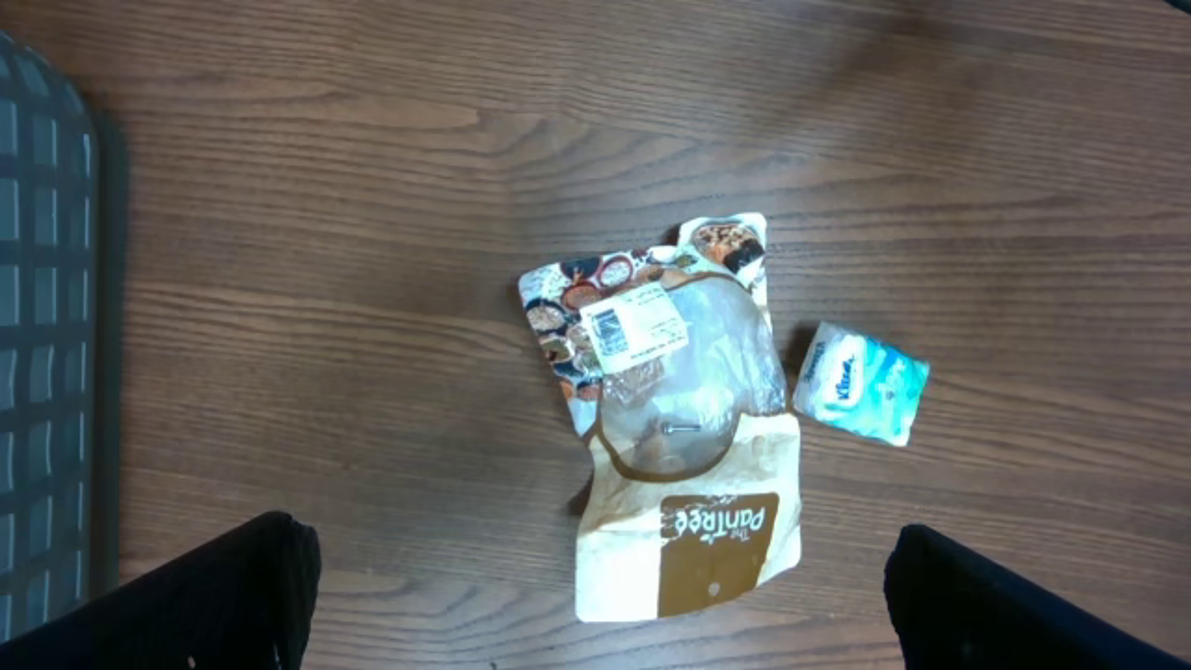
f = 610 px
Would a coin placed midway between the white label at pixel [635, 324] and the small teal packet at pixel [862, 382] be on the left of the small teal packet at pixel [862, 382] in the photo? yes
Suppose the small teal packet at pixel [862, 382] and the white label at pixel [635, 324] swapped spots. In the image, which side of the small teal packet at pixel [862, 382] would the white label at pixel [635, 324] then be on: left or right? right
